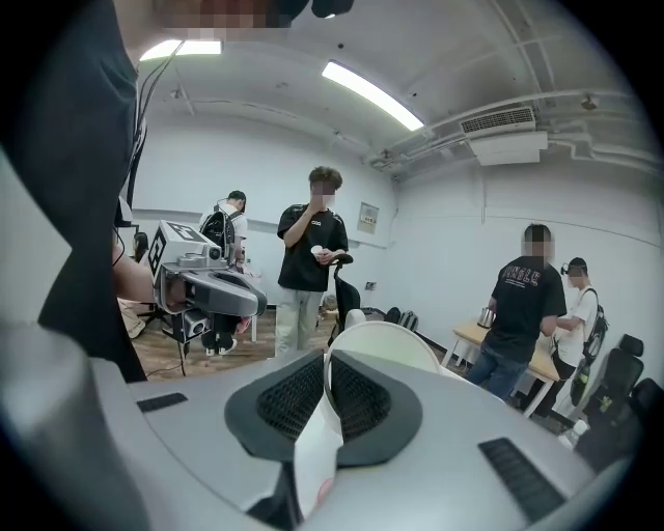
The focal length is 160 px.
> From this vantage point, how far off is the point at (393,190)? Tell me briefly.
In camera coordinates, the point at (393,190) has a depth of 311.6 cm.
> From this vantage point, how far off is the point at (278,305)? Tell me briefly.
In camera coordinates, the point at (278,305) has a depth of 114.0 cm.
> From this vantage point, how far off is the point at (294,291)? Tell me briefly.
In camera coordinates, the point at (294,291) has a depth of 112.9 cm.
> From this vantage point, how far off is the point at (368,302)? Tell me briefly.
In camera coordinates, the point at (368,302) has a depth of 352.1 cm.
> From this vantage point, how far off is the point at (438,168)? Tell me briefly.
In camera coordinates, the point at (438,168) has a depth of 224.1 cm.
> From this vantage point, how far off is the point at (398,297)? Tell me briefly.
In camera coordinates, the point at (398,297) has a depth of 300.3 cm.
